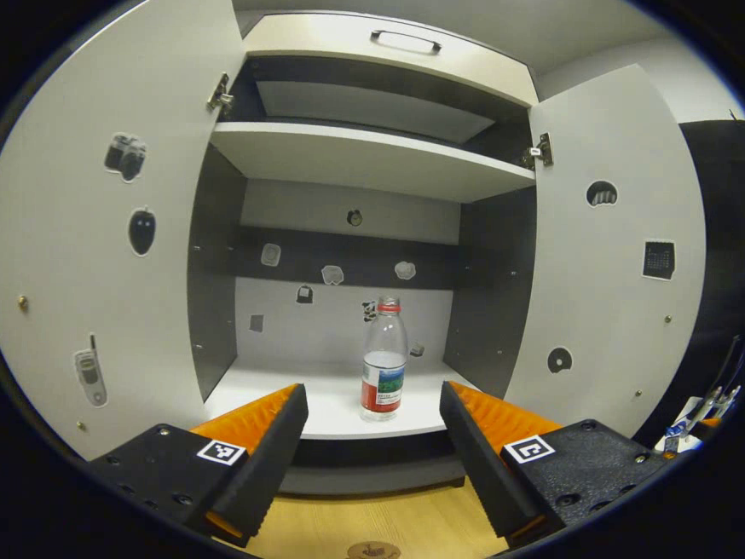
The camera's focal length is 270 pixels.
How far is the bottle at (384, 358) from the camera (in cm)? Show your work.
Actual size: about 5.8 cm
Edge pixels: (363, 357), (406, 360)
Size in the image = sqrt((406 - 363)^2 + (360 - 357)^2) = 43 px
Depth = focal length * actual size / size in the image = 270 * 5.8 / 43 = 36.4 cm
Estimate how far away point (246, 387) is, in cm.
39.5
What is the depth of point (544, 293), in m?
0.332
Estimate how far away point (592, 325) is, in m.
0.239
